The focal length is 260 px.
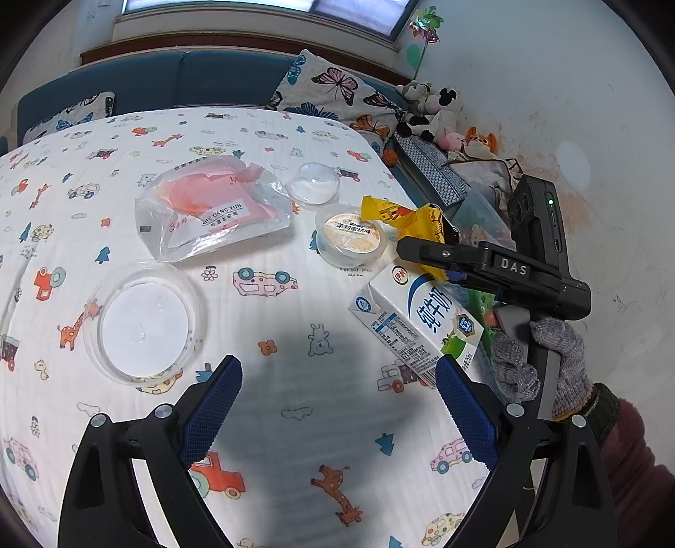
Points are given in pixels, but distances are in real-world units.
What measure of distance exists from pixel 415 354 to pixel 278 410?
113 mm

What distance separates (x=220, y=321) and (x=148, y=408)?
0.277 feet

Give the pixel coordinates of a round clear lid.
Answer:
[144, 321]

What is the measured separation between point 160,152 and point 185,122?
0.350 ft

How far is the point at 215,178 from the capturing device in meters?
0.182

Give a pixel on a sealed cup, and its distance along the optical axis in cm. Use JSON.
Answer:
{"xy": [350, 234], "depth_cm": 23.0}

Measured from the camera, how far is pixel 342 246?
0.215 metres

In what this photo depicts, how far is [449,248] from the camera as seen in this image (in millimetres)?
167

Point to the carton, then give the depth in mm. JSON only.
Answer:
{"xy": [418, 325], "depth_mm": 183}

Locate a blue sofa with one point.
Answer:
[177, 84]

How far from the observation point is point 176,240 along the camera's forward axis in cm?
16.5

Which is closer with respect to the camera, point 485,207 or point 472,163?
point 485,207

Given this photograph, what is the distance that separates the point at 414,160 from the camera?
1.063 m

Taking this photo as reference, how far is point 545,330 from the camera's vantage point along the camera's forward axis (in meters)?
0.144

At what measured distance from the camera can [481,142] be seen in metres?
0.876

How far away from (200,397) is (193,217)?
14.3 cm

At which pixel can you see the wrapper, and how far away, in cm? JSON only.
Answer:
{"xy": [405, 219], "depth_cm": 21.6}

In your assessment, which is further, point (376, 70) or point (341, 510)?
point (376, 70)

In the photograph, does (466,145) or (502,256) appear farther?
(466,145)

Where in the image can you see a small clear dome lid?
(314, 186)

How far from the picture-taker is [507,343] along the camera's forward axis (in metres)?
0.170

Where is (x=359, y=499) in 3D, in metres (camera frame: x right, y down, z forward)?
(0.016, 0.147, 0.134)

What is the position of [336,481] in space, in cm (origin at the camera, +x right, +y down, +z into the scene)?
(-0.1, 13.0, 13.9)
